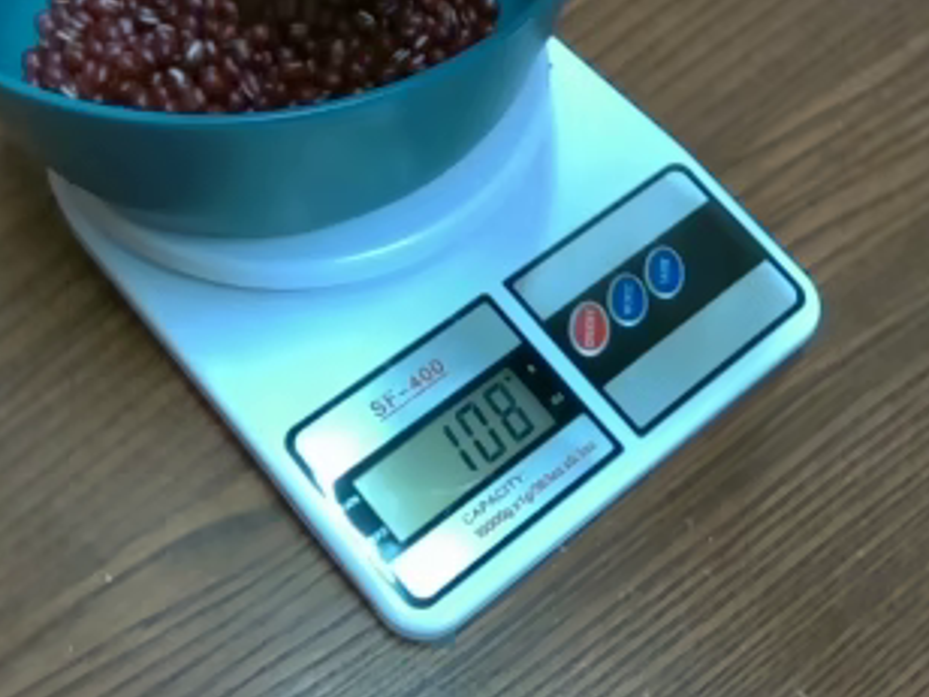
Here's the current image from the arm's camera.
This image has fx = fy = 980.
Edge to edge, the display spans 19 mm.
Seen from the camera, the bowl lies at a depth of 200 mm.
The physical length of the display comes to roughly 50 mm.
